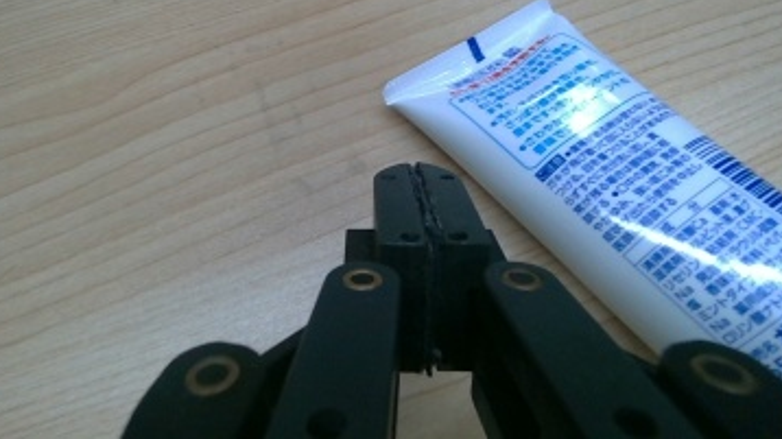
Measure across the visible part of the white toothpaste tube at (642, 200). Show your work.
True size ~ 4.2 cm
Edge pixels: (580, 279), (698, 132)
Apparent size = sqrt((698 - 580)**2 + (279 - 132)**2) = 189 px
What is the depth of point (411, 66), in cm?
15.1
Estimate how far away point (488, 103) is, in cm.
12.6
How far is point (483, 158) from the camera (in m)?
0.121
